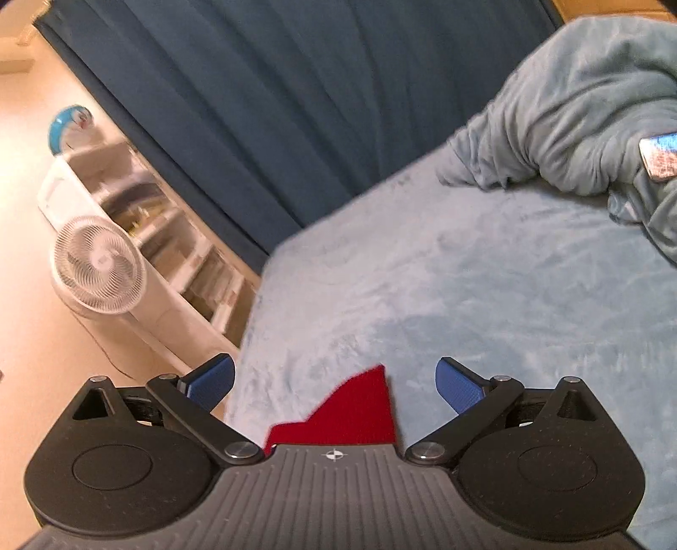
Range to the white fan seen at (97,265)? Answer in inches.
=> 28.9 inches.
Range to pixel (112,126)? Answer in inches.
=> 43.1 inches.
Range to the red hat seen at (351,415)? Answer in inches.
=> 18.7 inches.
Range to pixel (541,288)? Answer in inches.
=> 18.1 inches.
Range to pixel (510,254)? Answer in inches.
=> 22.5 inches.
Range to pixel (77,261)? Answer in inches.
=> 26.4 inches.
